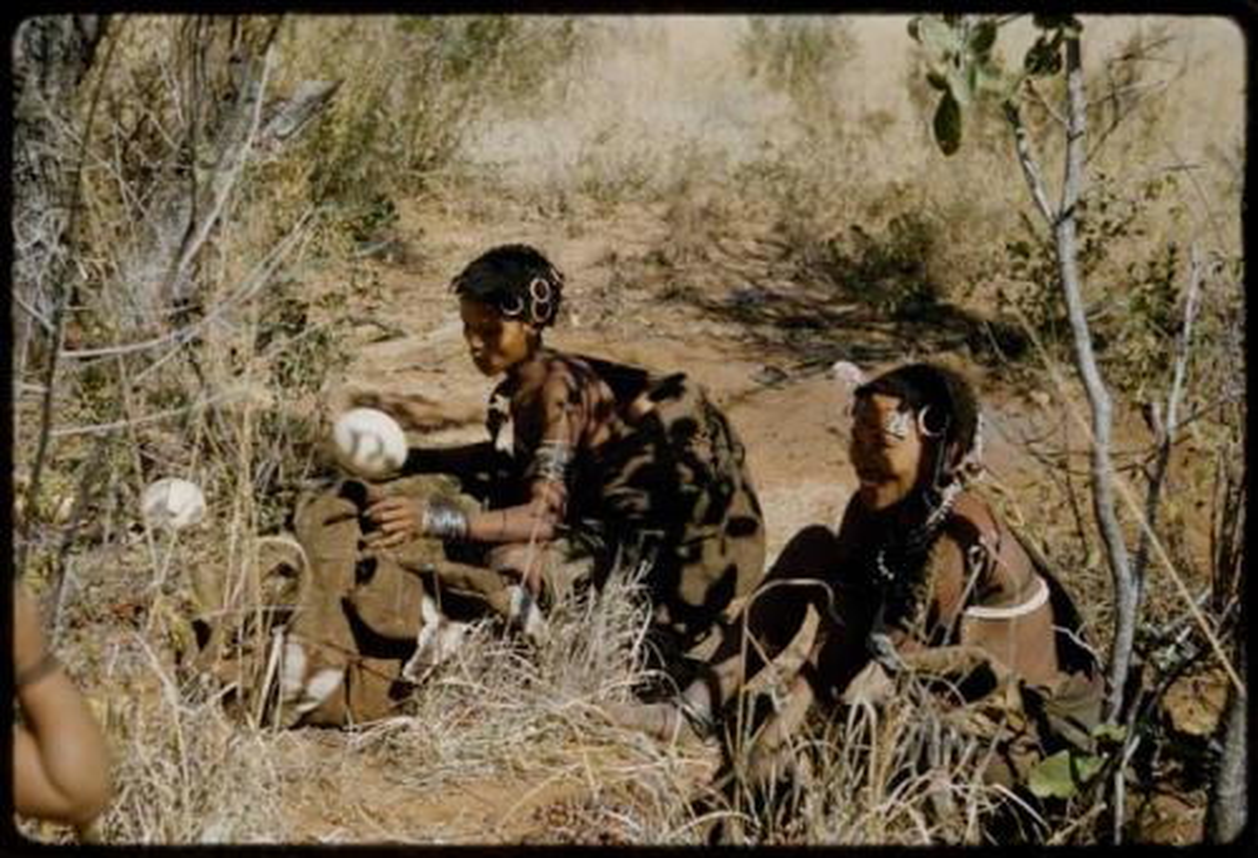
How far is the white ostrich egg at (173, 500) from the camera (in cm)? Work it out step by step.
Edges: (139, 504), (206, 504)
True size ≈ 14.9 cm
Size in pixels = 206 − 139 = 67 px
Focal length ≈ 1550 px
Depth = focal length × true size ÷ size in pixels = 1550 × 14.9 ÷ 67 = 344.7 cm
